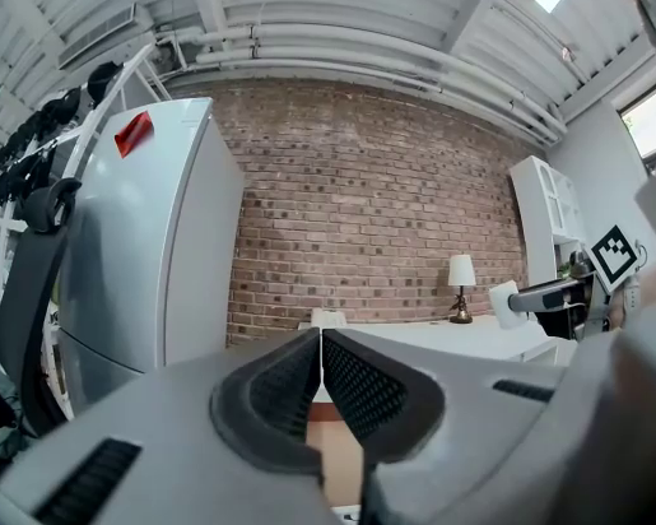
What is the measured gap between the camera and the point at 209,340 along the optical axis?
0.692 m

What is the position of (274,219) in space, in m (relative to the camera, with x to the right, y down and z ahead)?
(-0.294, -0.232, 1.010)

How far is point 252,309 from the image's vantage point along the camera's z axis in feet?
3.160

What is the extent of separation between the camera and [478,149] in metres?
1.246

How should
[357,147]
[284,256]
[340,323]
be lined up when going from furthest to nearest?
[357,147] > [284,256] > [340,323]

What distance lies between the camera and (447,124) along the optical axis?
123.1 cm

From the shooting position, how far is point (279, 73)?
108.4cm

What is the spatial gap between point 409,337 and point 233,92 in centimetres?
196.7

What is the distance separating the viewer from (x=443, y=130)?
47.84 inches

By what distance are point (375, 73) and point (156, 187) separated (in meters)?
1.592

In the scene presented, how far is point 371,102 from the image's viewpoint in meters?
1.157

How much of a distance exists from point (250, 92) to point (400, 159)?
48.84 inches

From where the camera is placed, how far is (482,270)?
1.143 metres

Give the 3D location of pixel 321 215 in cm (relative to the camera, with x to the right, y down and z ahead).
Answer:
(-3.4, -25.8, 104.2)

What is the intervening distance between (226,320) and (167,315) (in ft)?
1.569

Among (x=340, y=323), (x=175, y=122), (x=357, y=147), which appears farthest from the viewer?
(x=357, y=147)

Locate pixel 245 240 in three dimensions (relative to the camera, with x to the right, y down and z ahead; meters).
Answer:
(-0.449, -0.115, 0.983)

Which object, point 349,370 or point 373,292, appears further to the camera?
point 373,292

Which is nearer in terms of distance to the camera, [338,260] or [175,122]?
[175,122]

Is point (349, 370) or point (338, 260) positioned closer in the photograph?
point (349, 370)

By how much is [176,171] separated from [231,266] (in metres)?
0.571

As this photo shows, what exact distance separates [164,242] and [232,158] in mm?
537

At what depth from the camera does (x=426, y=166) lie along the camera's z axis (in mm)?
1154
